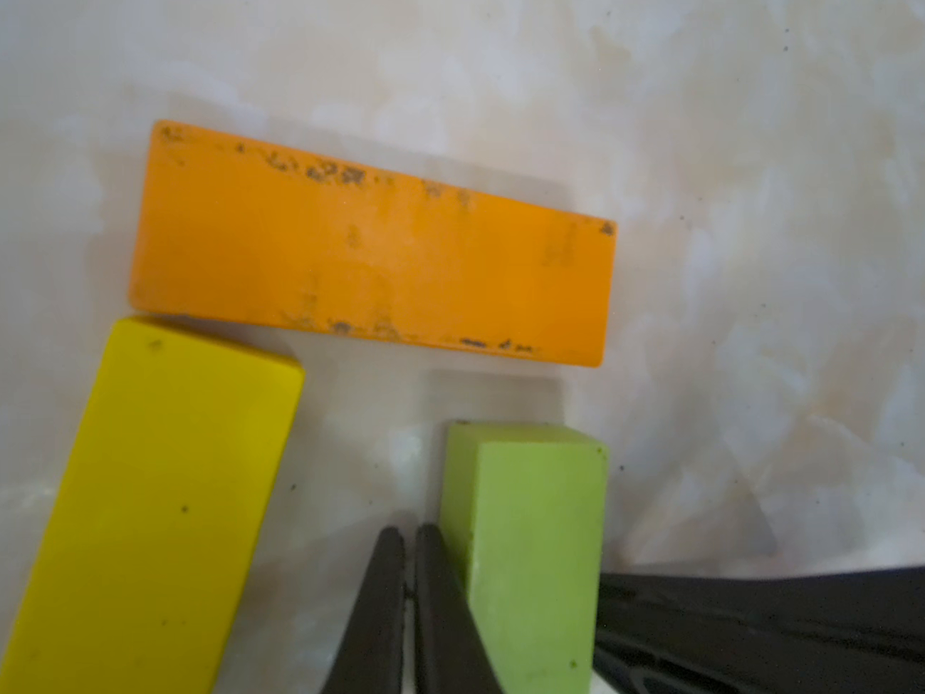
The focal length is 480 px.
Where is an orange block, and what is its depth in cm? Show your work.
Pixel: (372, 244)
Endpoints: (140, 213), (611, 283)
Apparent size = sqrt((611 - 140)**2 + (283 - 213)**2) = 476 px
True size ~ 8.5 cm
Depth = focal length * true size / apparent size = 480 * 8.5 / 476 = 8.6 cm
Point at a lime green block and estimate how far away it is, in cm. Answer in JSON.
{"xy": [525, 556], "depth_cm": 8.5}
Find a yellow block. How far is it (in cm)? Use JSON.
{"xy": [156, 518], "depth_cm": 7.3}
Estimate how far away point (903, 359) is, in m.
0.141
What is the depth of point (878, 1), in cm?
13.9
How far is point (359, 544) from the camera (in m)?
0.096
